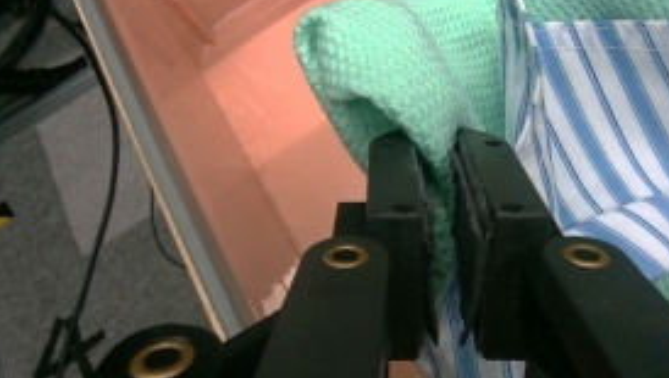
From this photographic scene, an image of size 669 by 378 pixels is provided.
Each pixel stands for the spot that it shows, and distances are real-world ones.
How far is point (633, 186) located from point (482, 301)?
0.168 ft

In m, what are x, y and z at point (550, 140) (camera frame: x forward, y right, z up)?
(0.110, 0.047, 0.011)

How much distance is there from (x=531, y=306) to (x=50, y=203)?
1191mm

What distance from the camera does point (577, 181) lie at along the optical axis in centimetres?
10.7

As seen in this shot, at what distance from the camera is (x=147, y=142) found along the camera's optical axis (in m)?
0.16

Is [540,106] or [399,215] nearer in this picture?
[399,215]

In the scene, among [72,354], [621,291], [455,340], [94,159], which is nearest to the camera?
[621,291]

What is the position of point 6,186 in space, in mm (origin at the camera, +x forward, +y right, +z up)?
(1161, -662, 5)

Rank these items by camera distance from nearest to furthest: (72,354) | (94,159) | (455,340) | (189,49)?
1. (455,340)
2. (189,49)
3. (72,354)
4. (94,159)

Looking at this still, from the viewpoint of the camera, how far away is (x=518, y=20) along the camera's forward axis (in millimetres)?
117

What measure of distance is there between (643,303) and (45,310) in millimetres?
1132

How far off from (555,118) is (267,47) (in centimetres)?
18.7

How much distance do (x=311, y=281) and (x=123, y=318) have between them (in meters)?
1.00

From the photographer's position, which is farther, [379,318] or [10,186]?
[10,186]

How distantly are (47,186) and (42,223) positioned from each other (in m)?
0.08

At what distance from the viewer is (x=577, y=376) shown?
0.06 meters

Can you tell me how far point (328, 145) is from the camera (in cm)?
24.1

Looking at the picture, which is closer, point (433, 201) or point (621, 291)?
point (621, 291)

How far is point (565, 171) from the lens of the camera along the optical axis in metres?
0.11

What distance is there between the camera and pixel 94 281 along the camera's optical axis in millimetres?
1018

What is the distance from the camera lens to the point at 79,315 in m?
1.00

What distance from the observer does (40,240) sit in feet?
3.57

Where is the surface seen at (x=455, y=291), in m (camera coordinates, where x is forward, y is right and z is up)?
(0.098, 0.023, -0.019)
